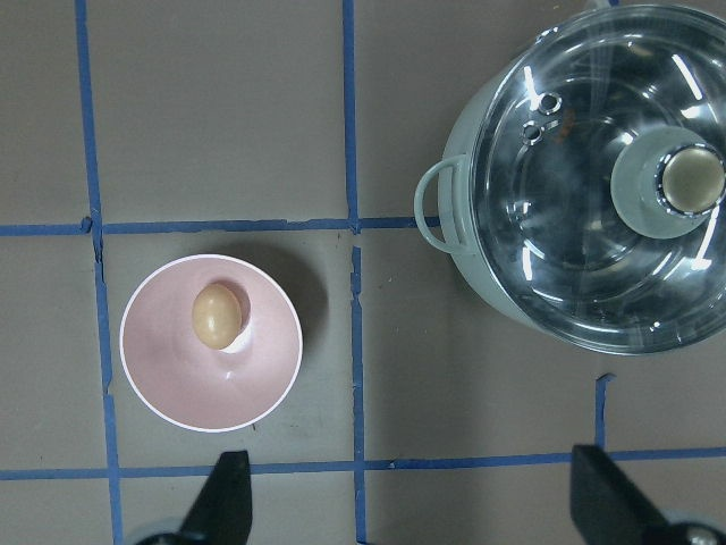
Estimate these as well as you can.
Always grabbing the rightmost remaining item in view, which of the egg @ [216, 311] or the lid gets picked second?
the egg
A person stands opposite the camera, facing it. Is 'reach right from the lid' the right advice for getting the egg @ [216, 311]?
yes
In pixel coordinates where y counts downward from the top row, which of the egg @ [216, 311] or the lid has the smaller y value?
the lid
